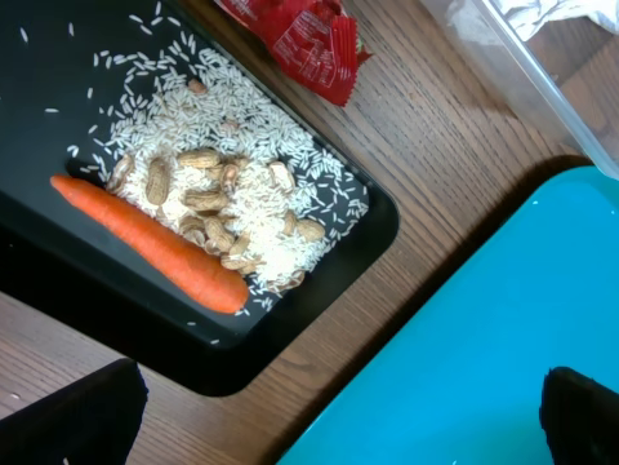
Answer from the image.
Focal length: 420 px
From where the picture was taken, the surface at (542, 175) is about 28.6 centimeters away.
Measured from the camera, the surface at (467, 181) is 28.5 centimeters away.
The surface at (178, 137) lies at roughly 25.4 centimeters from the camera.
